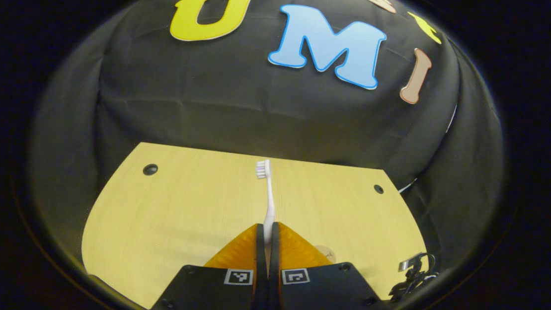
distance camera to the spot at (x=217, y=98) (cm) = 50.2
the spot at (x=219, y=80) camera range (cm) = 46.6
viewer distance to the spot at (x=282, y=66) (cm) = 45.5
